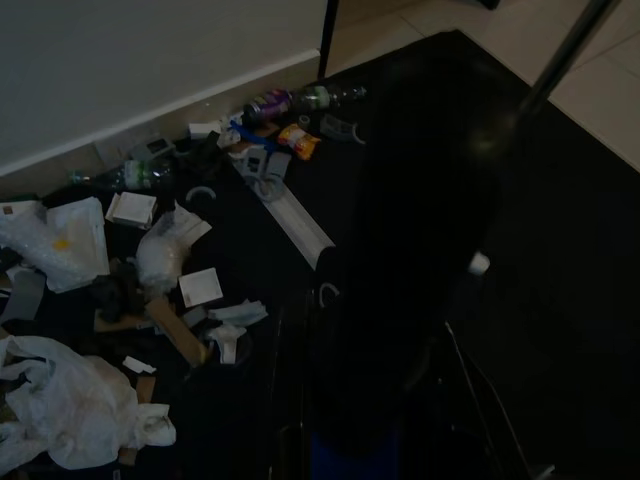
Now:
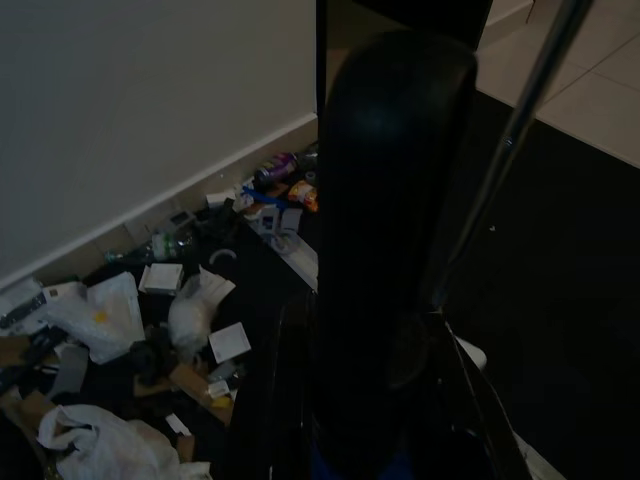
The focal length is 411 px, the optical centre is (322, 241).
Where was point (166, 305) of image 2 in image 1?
[135, 239]
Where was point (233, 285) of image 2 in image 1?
[209, 226]
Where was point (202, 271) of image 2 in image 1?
[177, 207]
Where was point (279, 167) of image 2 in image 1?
[272, 105]
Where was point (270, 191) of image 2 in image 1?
[259, 130]
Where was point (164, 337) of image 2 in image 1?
[131, 274]
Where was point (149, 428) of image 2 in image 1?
[108, 366]
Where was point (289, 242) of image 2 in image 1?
[273, 189]
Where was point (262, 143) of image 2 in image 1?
[257, 75]
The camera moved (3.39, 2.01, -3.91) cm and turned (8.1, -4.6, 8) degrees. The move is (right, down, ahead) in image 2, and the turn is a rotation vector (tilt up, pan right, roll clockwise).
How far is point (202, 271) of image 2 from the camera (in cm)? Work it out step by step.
Match in image 1: (177, 207)
Lens distortion: small
Without the rotation = (177, 207) rotated by (-8.1, 4.6, -8) degrees = (214, 283)
Shift in x = 214 - 202 = 12 px
Pixels from centre = 214 - 322 = -108 px
Depth = (focal length * move right - pixels from centre * move ahead) / shift = (411 * 3.39 - (-108) * (-3.91)) / 12 = (1393.29 - 422.28) / 12 = 971.01 / 12 = 80.9 cm
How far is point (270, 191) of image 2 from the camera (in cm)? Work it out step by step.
Match in image 1: (259, 130)
Lens distortion: small
Without the rotation = (259, 130) rotated by (-8.1, 4.6, -8) degrees = (283, 198)
Shift in x = 283 - 270 = 13 px
Pixels from centre = 283 - 322 = -39 px
Depth = (focal length * move right - pixels from centre * move ahead) / shift = (411 * 3.39 - (-39) * (-3.91)) / 13 = (1393.29 - 152.49) / 13 = 1240.8 / 13 = 95.4 cm
